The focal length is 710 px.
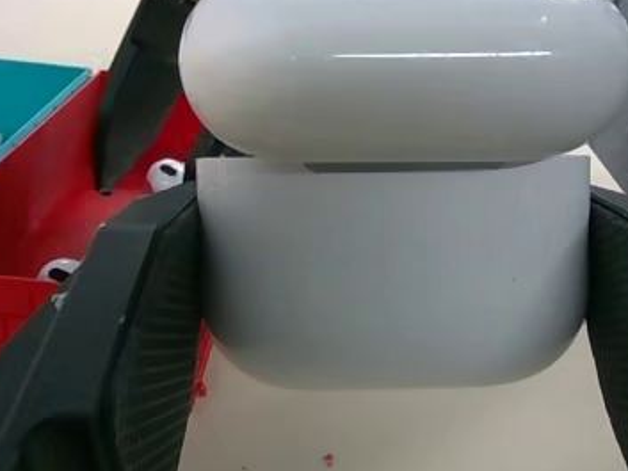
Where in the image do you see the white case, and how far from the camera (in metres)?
[395, 269], 0.084 metres

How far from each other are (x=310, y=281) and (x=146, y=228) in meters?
0.020

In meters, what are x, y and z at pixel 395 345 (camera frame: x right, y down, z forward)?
(0.010, 0.013, 0.086)

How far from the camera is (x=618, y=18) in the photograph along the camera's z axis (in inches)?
3.06

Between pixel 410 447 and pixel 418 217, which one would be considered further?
pixel 410 447

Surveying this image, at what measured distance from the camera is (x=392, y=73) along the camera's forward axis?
0.073 meters

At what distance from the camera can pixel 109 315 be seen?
6.8 cm

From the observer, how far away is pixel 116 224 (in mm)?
84

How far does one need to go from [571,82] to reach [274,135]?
0.033m

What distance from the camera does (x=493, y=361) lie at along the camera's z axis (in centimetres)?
8.7

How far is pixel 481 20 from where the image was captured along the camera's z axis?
0.073 metres

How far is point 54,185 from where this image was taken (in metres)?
0.264

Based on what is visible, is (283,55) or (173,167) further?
(173,167)

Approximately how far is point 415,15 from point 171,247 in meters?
0.038

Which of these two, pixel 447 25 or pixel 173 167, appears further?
pixel 173 167

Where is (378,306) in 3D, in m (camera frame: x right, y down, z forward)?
(0.008, 0.008, 0.085)

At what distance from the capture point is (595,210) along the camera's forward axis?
0.091 meters

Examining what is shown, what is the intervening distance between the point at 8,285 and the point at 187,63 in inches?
4.81
